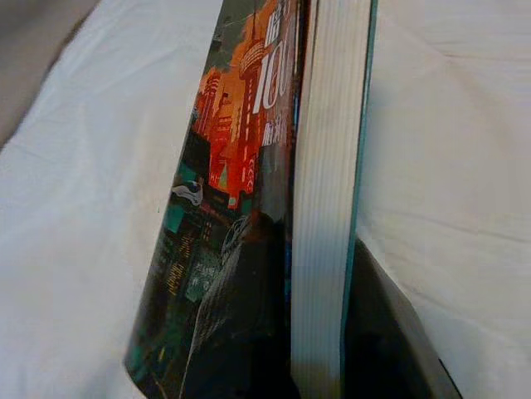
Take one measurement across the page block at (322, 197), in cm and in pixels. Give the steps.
Physical size ≈ 1.1 cm
Edge pixels: (294, 196), (352, 200)
Size in the image = √((352 − 294)² + (200 − 196)²) = 58 px
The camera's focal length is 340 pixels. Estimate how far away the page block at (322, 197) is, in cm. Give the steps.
Depth = focal length × physical size / size in the image = 340 × 1.1 / 58 = 6.4 cm
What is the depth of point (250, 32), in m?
0.147
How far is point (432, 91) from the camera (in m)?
0.207
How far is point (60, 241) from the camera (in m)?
0.228
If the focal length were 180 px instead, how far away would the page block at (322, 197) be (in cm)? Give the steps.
Depth = focal length × physical size / size in the image = 180 × 1.1 / 58 = 3.4 cm
